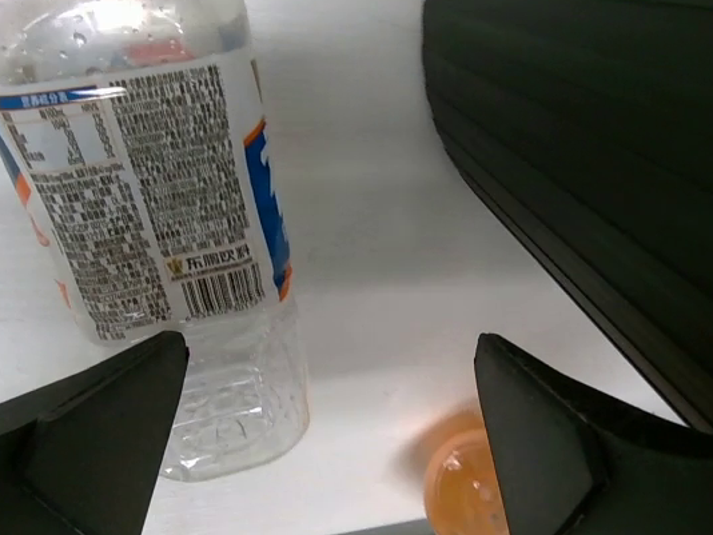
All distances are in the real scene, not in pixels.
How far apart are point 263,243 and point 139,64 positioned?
5.2cm

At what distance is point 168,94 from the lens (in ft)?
0.374

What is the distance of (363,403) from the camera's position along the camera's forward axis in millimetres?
272

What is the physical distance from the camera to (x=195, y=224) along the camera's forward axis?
0.130 metres

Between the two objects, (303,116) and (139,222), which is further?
(303,116)

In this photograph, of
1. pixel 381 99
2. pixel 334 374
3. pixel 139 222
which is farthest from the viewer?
pixel 334 374

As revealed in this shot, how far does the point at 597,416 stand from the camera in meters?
0.085

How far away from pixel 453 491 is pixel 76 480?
222 millimetres

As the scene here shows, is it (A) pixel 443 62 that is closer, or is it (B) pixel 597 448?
(B) pixel 597 448

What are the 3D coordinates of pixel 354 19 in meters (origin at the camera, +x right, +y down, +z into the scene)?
(-0.001, -0.082, 0.176)

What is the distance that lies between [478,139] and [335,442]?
188mm

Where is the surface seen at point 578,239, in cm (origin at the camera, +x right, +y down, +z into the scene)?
(5.0, -0.6, 11.9)

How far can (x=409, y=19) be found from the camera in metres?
0.181

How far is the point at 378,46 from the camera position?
0.183 meters

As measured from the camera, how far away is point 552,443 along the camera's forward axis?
0.092 metres

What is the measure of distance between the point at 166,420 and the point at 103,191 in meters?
0.060

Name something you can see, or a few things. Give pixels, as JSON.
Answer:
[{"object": "clear bottle", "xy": [150, 212]}]

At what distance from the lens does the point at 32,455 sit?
77mm
